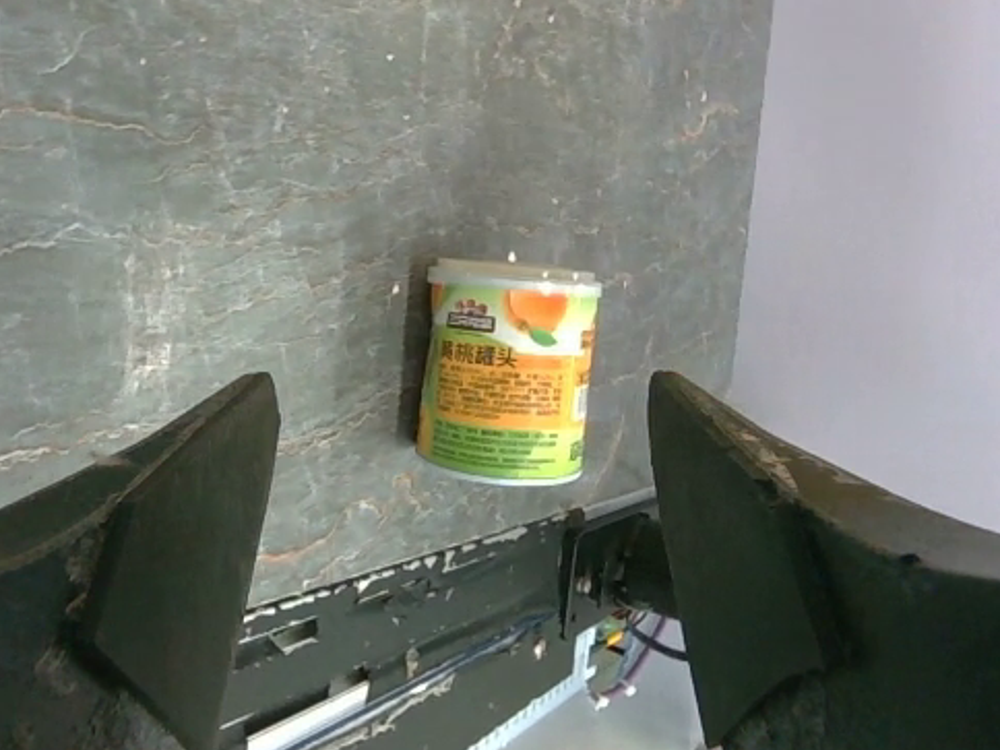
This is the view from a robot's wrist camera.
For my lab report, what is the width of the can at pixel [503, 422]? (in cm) roughly 6.9 centimeters
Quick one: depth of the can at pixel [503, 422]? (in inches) Approximately 12.8 inches.
